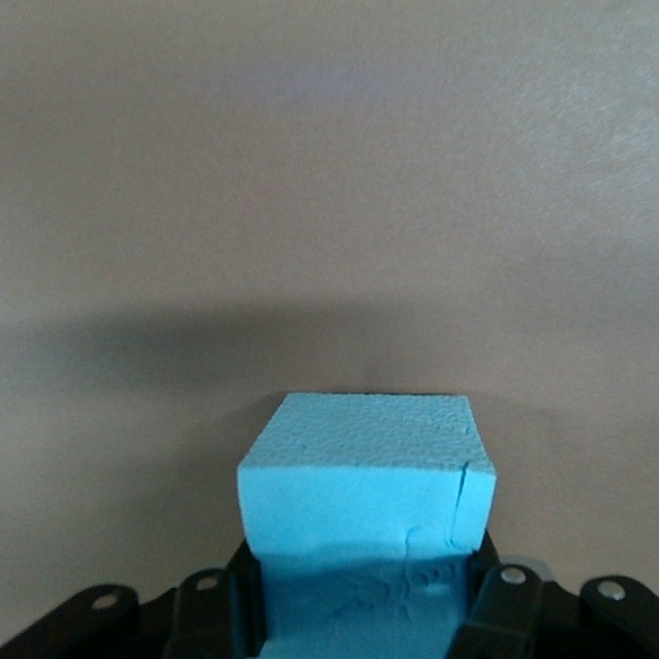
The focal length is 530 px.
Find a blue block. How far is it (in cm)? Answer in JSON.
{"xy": [365, 490], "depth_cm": 11.9}
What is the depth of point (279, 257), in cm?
18.3
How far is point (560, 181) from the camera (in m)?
0.174
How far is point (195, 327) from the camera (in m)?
0.189
